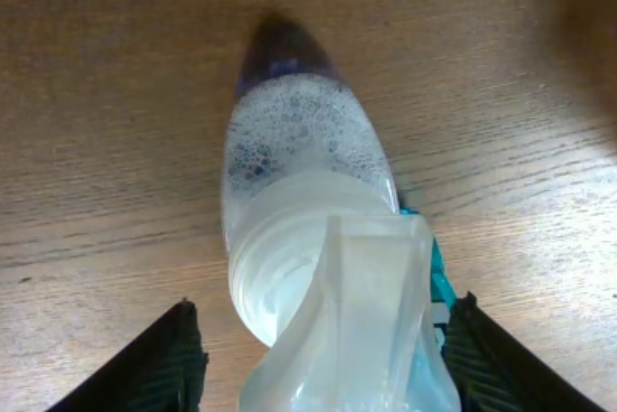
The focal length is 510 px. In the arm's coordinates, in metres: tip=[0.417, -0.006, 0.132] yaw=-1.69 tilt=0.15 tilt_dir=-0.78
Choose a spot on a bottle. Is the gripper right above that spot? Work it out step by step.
Bottle: pixel (369, 257)
Going straight down, the gripper lands at: (323, 327)
Offset right in the picture: about 0.006 m
Offset up in the picture: about 0.022 m
Picture right, in the arm's axes = (cos(yaw), sin(yaw)) = (cos(-1.69), sin(-1.69)) = (-0.119, -0.993)
Picture up, in the arm's axes = (-sin(yaw), cos(yaw)) = (0.993, -0.119)
Move = offset right * picture right + offset up * picture up = 0.006 * (-0.119, -0.993) + 0.022 * (0.993, -0.119) = (0.021, -0.009) m
Target = tip + move = (0.417, -0.006) + (0.021, -0.009) = (0.438, -0.015) m
Distance to move = sqrt(0.021^2 + (-0.009)^2) = 0.023 m
Lined up (within 0.02 m)? 0.023 >= 0.02, so no
